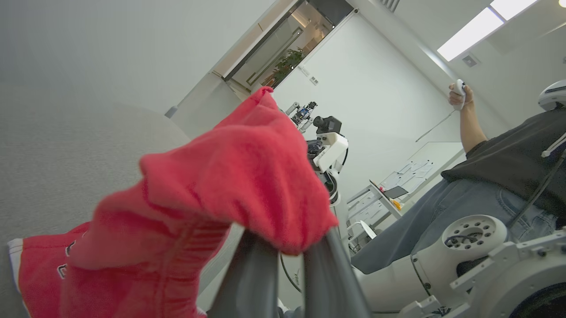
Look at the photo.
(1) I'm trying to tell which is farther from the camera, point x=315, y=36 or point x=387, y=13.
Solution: point x=315, y=36
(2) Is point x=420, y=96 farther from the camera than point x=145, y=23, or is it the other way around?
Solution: point x=420, y=96
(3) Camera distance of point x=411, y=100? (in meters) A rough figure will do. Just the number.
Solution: 3.4
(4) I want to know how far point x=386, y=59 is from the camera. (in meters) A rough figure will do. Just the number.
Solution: 3.4
